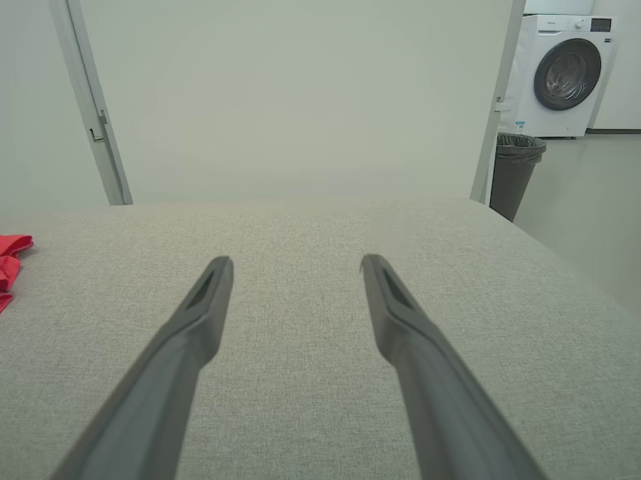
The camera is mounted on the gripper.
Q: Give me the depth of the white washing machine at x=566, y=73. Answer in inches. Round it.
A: Around 100 inches.
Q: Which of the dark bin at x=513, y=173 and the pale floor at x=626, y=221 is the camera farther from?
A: The pale floor.
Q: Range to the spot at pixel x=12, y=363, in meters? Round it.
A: Around 0.25 meters.
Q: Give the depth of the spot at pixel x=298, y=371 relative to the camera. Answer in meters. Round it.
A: Around 0.26 meters.
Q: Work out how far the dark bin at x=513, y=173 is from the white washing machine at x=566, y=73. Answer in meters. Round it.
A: Around 2.01 meters.
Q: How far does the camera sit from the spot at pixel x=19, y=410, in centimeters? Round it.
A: Around 23 centimeters.
